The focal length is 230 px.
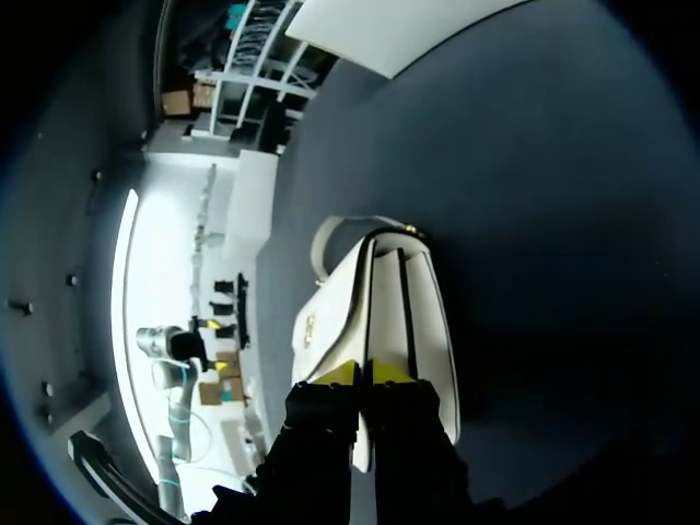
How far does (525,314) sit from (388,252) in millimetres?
96

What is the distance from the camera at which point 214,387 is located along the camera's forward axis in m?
2.031

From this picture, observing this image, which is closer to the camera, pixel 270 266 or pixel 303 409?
pixel 303 409

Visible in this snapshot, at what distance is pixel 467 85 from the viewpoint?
13.4 cm

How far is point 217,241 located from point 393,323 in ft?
7.671

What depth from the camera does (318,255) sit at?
34.0cm

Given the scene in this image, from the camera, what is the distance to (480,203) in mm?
138

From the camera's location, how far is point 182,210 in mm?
2456

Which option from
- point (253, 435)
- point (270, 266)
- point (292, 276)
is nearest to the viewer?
point (292, 276)

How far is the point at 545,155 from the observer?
94mm

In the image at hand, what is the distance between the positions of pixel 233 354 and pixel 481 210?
2911 mm

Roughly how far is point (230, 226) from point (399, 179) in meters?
0.583

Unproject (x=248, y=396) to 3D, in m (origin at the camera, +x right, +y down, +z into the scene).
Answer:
(-1.381, 1.530, 2.293)

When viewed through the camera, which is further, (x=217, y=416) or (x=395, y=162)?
(x=217, y=416)

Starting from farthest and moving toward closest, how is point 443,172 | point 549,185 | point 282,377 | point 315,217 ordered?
point 282,377 → point 315,217 → point 443,172 → point 549,185

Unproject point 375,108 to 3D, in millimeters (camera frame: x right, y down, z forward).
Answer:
(18, -208, 244)

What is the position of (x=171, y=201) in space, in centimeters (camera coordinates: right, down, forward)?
(-272.1, -99.3, 236.5)

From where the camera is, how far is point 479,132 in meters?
0.133

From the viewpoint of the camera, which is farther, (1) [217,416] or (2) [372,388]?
(1) [217,416]

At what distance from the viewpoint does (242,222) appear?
624 millimetres

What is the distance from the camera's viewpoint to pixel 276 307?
0.562m

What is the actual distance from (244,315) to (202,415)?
1929 mm

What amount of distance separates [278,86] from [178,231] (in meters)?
2.267
